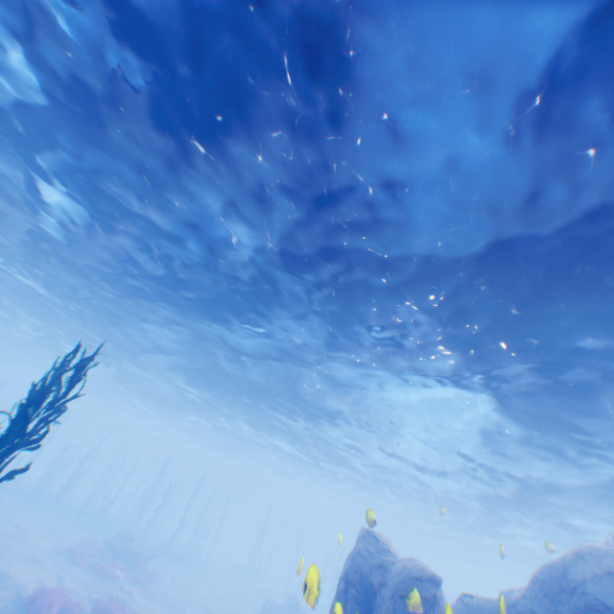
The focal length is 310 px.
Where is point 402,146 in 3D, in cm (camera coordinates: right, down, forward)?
(199, -335, 639)

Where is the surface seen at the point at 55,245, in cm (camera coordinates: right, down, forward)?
(-1213, -298, 1479)

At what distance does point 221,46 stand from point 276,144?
202 cm

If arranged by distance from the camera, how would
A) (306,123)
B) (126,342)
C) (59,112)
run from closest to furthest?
1. (306,123)
2. (59,112)
3. (126,342)

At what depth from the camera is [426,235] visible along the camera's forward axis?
7.80 m

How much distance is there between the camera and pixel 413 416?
53.7 feet

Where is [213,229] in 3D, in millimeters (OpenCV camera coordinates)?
(-3125, -2580, 10258)

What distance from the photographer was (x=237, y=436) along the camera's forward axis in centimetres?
3672

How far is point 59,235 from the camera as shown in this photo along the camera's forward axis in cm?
1393

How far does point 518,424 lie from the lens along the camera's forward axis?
1341 cm

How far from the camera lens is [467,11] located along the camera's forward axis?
466cm

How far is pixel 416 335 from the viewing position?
36.1 feet

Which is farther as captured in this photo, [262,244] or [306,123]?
[262,244]

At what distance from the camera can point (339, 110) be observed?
6.27m

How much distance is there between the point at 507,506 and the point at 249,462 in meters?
39.0

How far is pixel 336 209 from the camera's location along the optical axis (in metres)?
8.09

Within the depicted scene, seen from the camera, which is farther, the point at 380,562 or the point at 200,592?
the point at 200,592

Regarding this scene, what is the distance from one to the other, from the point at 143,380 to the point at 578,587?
32.5 meters

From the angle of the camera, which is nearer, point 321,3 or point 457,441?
point 321,3

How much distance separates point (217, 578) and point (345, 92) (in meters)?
43.0

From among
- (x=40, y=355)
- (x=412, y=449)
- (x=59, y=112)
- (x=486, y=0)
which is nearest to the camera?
(x=486, y=0)

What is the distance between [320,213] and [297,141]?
1.90 m

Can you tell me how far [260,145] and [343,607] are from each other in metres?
13.0
